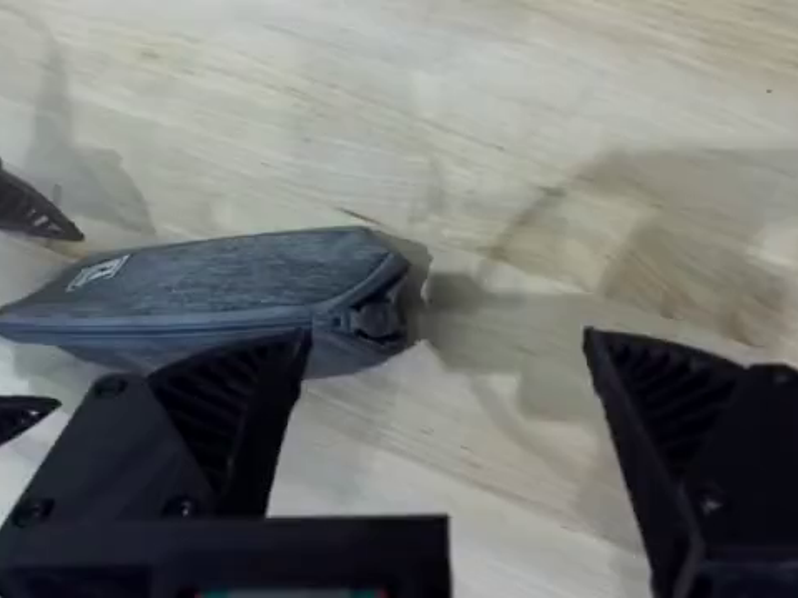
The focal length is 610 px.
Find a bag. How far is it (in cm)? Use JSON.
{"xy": [152, 304], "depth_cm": 32.4}
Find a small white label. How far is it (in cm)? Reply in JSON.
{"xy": [103, 271], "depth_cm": 36.6}
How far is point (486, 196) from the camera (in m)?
0.36
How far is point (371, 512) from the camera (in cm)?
39.3
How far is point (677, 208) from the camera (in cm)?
33.5
